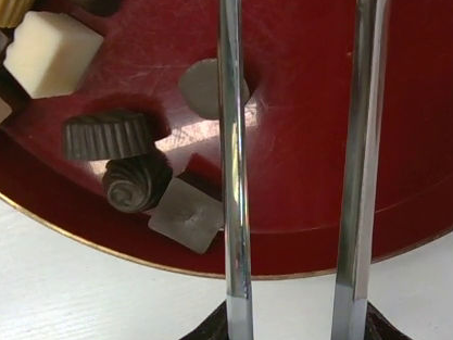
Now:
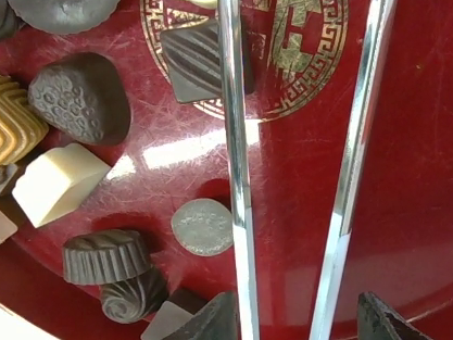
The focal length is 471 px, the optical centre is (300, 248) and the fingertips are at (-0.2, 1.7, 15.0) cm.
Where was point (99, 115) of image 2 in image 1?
out of view
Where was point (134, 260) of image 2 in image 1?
[138, 136]
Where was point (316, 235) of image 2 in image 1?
[333, 97]
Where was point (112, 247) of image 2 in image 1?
[117, 121]
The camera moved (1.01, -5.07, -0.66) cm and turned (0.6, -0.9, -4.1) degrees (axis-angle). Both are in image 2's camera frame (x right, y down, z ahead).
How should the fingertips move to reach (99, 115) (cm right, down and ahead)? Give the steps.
Same point in image 1: out of view, so can't triangulate
Estimated depth ≈ 16.3 cm
Right of the camera = (x − centre x) × depth / focal length = (99 − 300) × 16.3 / 471 = -7.0 cm
Down from the camera = (y − centre y) × depth / focal length = (115 − 248) × 16.3 / 471 = -4.6 cm
From the fingertips = (right, down, depth) − fingertips = (-7.0, -4.6, 16.3) − (-0.2, 1.7, 15.0) = (-6.8, -6.3, 1.3) cm
Would closing now pinch that exact spot? no
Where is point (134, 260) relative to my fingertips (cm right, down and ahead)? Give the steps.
Same point in image 1: (138, 136)
Lens distortion: small
Corrected for the turn = (138, 136) rotated by (-0.6, 0.9, 4.1) degrees = (155, 131)
Shift in y = 131 − 260 = -129 px
Pixels from centre = 131 − 248 = -117 px
Depth = (focal length × move down − pixels from centre × move ahead) / shift = (471 × (-5.07) − (-117) × (-0.66)) / (-129) = (-2387.97 − 77.22) / (-129) = -2465.19 / (-129) = 19.1 cm
Right of the camera = (x − centre x) × depth / focal length = (134 − 300) × 19.1 / 471 = -6.7 cm
Down from the camera = (y − centre y) × depth / focal length = (260 − 248) × 19.1 / 471 = 0.5 cm
From the fingertips = (right, down, depth) − fingertips = (-6.7, 0.5, 19.1) − (-0.2, 1.7, 15.0) = (-6.5, -1.2, 4.1) cm
Would closing now pinch that exact spot? no
